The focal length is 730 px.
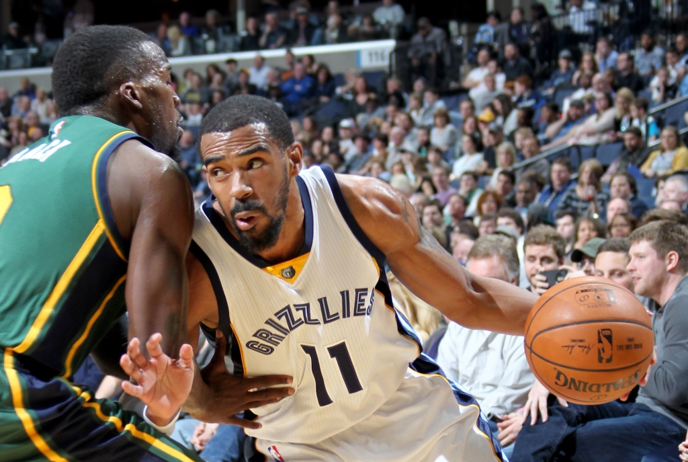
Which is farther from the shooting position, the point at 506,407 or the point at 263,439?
the point at 506,407

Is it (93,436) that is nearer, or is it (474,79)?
(93,436)

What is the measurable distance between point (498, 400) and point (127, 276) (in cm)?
260

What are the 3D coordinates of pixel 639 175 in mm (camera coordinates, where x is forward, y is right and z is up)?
(7477, 3039, 566)

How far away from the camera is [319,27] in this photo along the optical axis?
1595 cm

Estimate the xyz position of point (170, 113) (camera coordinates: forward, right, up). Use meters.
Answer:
(2.27, -0.54, 0.37)

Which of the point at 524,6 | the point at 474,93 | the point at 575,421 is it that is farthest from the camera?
the point at 524,6

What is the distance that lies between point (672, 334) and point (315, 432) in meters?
1.80

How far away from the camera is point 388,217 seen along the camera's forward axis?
2467mm

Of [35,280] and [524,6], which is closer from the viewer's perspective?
[35,280]

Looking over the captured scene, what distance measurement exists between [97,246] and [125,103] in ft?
1.71

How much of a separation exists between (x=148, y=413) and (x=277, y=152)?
2.89 feet

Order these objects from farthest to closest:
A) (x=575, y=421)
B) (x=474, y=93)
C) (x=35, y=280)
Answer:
1. (x=474, y=93)
2. (x=575, y=421)
3. (x=35, y=280)

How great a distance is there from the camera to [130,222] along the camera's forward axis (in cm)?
190

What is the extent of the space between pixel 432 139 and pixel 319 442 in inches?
331

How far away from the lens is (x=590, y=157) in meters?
8.47

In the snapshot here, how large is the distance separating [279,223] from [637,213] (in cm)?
469

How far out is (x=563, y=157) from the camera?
805 cm

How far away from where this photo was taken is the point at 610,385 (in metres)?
2.33

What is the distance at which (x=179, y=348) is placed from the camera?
1.90m

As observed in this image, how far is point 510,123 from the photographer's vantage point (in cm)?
1016

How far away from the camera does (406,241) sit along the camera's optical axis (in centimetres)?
252

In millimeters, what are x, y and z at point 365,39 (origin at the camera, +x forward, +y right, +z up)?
(15258, 458, 4012)
